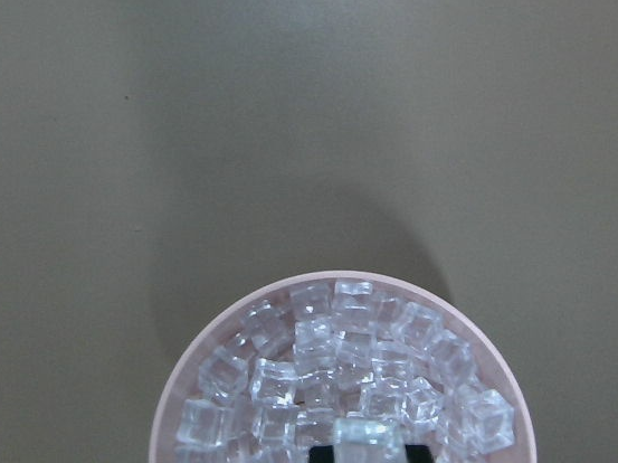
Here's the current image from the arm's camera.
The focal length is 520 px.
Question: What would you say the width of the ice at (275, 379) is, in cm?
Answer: 2.7 cm

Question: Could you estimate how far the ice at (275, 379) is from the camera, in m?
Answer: 0.311 m

